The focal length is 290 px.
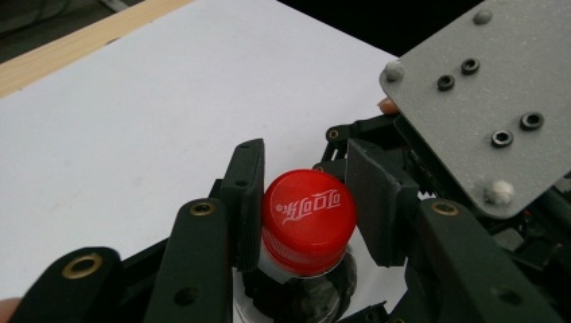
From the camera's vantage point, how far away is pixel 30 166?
11.61 inches

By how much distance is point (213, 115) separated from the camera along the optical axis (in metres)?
0.35

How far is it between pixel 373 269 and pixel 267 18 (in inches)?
16.03

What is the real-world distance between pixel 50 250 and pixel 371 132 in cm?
28.8

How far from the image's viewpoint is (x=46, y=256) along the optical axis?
254 mm

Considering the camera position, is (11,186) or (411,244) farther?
(11,186)

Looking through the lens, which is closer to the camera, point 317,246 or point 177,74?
point 317,246

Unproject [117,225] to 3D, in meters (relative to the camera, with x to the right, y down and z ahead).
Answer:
(-0.158, 0.060, 0.274)

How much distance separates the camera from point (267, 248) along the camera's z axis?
10.7cm

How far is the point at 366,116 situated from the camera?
37.6 centimetres

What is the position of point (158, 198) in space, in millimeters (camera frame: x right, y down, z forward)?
(-127, 37, 291)

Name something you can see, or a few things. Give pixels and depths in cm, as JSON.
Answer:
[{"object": "red cap", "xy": [309, 217], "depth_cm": 10.1}]

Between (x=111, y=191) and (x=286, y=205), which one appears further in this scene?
(x=111, y=191)

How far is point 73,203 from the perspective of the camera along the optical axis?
0.28 m

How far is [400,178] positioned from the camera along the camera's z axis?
0.08 m

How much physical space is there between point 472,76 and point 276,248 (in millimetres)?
82

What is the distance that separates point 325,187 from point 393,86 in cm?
4.2

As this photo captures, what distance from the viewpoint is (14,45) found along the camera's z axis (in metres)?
1.24
